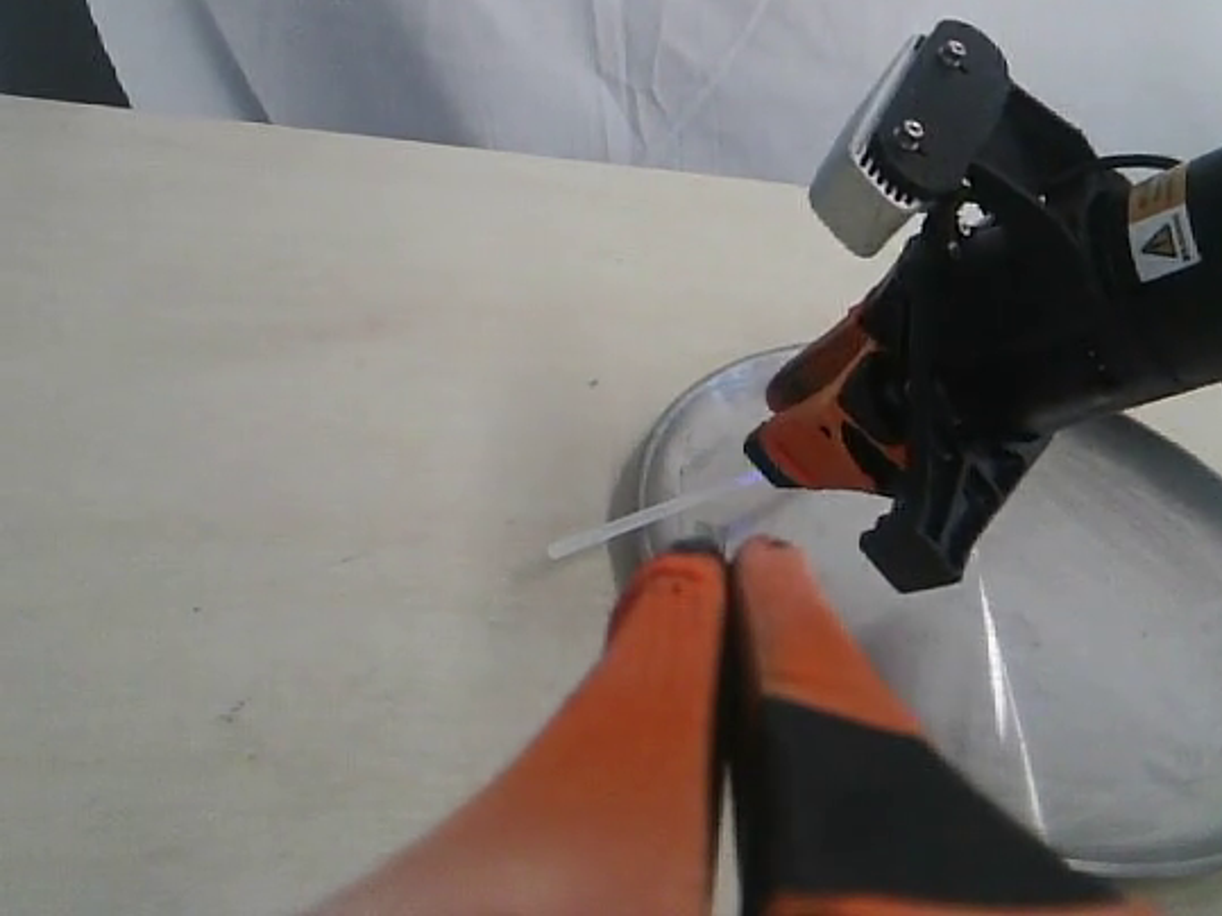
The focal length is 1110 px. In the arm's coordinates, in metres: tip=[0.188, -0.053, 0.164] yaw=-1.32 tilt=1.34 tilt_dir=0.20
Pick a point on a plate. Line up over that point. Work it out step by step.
Plate: at (1177, 692)
Spot straight below the gripper: below the image
Offset right in the image: about 0.196 m
Offset up in the image: about 0.164 m
Image right, in the arm's axes = (cos(yaw), sin(yaw)) = (cos(-1.32), sin(-1.32)) = (0.248, -0.969)
Image up, in the arm's axes = (-sin(yaw), cos(yaw)) = (0.969, 0.248)
Move = offset right * image right + offset up * image up = 0.196 * (0.248, -0.969) + 0.164 * (0.969, 0.248) = (0.208, -0.149) m
Target = tip + move = (0.188, -0.053) + (0.208, -0.149) = (0.396, -0.202) m
Length of the move = sqrt(0.208^2 + (-0.149)^2) = 0.256 m
Lined up already (within 0.02 m)? 0.256 >= 0.02, so no
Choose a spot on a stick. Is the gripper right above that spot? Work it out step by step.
Stick: at (647, 518)
Spot straight below the gripper: below the image
Offset right in the image: about 0.011 m
Offset up in the image: about 0.203 m
Image right, in the arm's axes = (cos(yaw), sin(yaw)) = (cos(-1.32), sin(-1.32)) = (0.248, -0.969)
Image up, in the arm's axes = (-sin(yaw), cos(yaw)) = (0.969, 0.248)
Move = offset right * image right + offset up * image up = 0.011 * (0.248, -0.969) + 0.203 * (0.969, 0.248) = (0.199, 0.040) m
Target = tip + move = (0.188, -0.053) + (0.199, 0.040) = (0.387, -0.013) m
Length of the move = sqrt(0.199^2 + 0.040^2) = 0.203 m
Lined up (within 0.02 m)? 0.203 >= 0.02, so no
